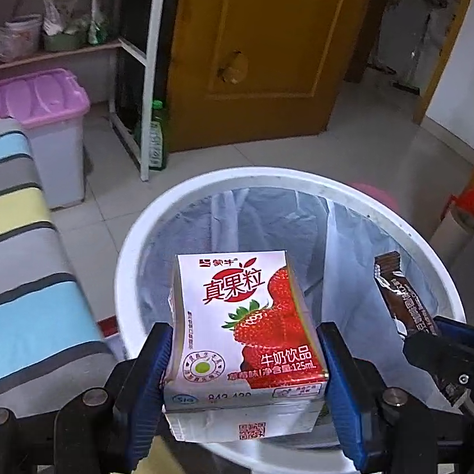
Prompt: How wide should I open the fingers to get around the strawberry milk carton?
Response: 4.7 cm

